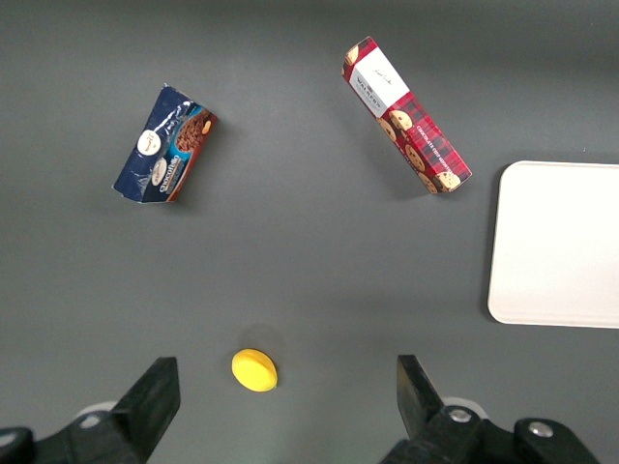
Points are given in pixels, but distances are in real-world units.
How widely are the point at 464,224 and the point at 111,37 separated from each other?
0.62 m

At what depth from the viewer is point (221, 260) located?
2.001 feet

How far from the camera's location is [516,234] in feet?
1.94

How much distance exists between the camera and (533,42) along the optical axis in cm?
55.8

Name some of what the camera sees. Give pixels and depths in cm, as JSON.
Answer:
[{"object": "dark-blue chocolate-cookie package", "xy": [163, 144], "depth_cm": 47.7}]

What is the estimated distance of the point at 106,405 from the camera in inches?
25.54

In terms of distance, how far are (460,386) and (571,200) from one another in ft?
1.15

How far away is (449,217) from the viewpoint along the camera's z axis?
1.953 ft

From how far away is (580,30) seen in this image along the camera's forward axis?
553mm

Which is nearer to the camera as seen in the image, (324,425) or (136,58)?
(136,58)

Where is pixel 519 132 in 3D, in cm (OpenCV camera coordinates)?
(32.0, -16.1, 57.5)

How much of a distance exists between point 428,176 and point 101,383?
25.18 inches

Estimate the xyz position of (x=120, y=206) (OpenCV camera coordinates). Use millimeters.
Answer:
(-308, -49, 600)

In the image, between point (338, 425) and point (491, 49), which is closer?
point (491, 49)

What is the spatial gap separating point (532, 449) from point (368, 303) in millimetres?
533

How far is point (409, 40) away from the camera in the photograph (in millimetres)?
562

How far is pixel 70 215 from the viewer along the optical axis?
604 millimetres
